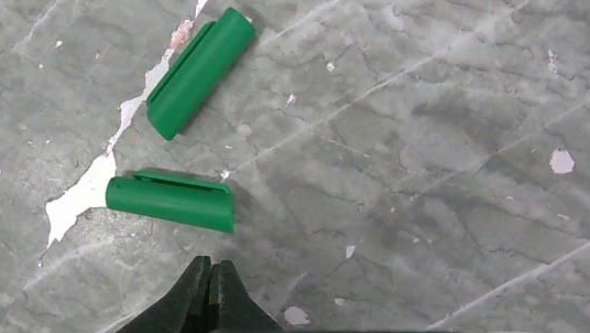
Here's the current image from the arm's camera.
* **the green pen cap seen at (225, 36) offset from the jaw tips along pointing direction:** 0.047 metres
